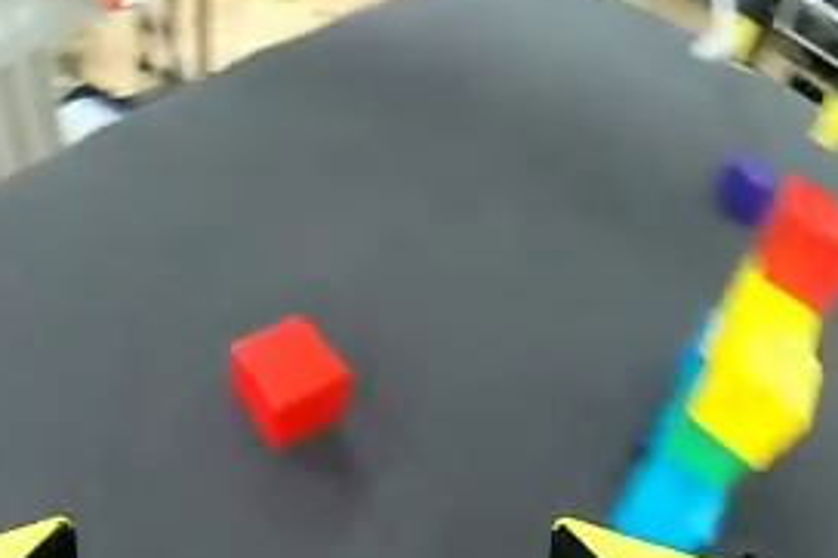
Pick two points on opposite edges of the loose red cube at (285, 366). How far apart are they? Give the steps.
Physical size ≈ 4.3 cm
Edges: (266, 328), (318, 433)
Apparent size = √((318 − 266)² + (433 − 328)²) = 117 px
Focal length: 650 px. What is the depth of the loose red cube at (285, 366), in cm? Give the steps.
Distance from the camera = focal length × physical size / apparent size = 650 × 4.3 / 117 = 23.9 cm
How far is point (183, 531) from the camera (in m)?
0.21
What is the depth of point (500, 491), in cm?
23.1
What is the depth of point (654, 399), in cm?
26.6
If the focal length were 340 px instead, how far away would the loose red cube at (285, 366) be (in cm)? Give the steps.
Distance from the camera = focal length × physical size / apparent size = 340 × 4.3 / 117 = 12.5 cm
